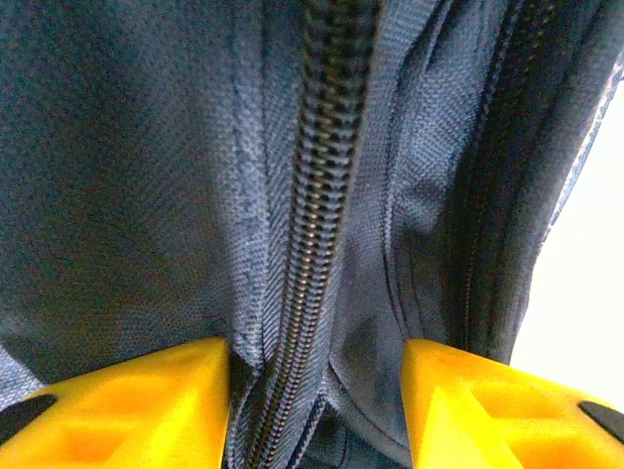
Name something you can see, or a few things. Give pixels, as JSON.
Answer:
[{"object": "closed zipper", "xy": [325, 177]}]

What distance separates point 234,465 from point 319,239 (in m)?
0.065

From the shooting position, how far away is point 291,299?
3.12 inches

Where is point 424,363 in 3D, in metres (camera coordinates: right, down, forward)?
(0.023, 0.026, 0.078)

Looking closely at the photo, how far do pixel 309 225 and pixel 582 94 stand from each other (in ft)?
0.200

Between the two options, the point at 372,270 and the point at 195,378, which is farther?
the point at 372,270

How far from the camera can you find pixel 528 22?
7.8cm

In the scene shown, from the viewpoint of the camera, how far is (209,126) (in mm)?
68

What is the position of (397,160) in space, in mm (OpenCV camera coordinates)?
(19, -16, 85)

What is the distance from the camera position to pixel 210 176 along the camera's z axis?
0.073m

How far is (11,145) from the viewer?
64mm

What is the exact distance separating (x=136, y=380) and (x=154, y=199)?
0.111ft

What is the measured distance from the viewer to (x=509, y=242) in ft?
0.304

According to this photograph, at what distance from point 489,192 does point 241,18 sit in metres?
0.067

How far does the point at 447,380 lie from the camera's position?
71 mm

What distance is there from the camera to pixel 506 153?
0.090 metres
